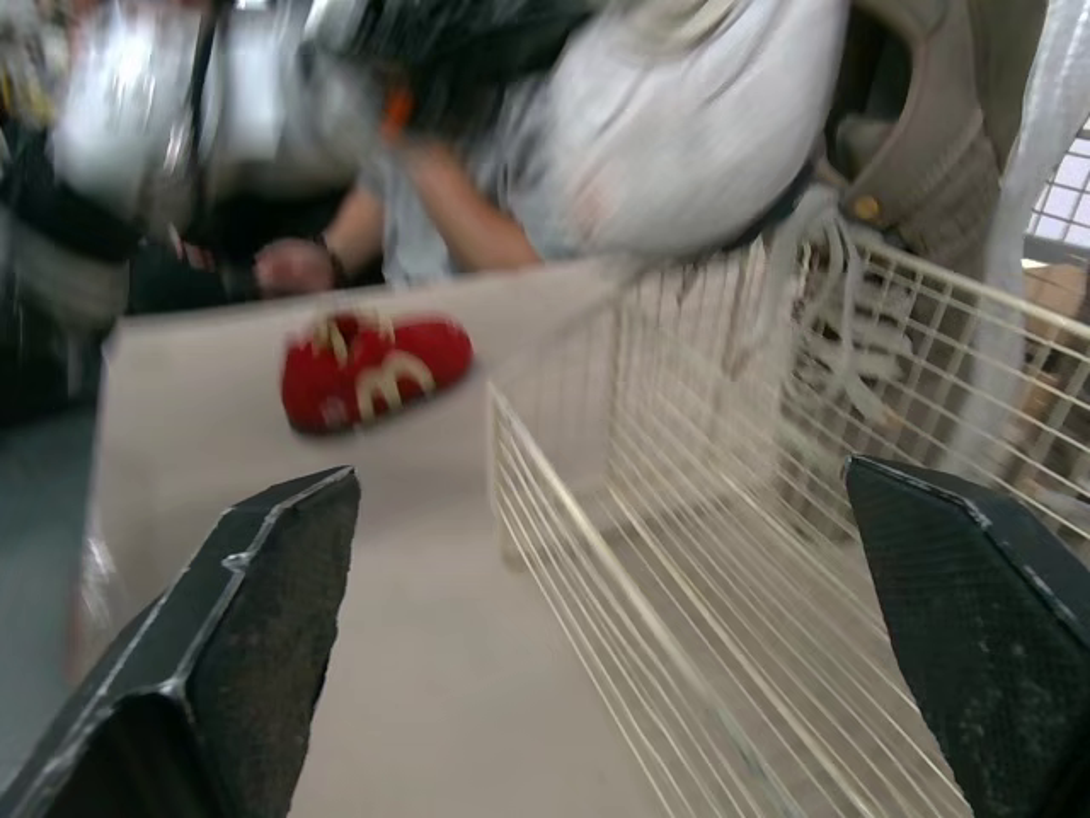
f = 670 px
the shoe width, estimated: 7 cm
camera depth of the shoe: 44 cm
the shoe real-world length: 13 cm
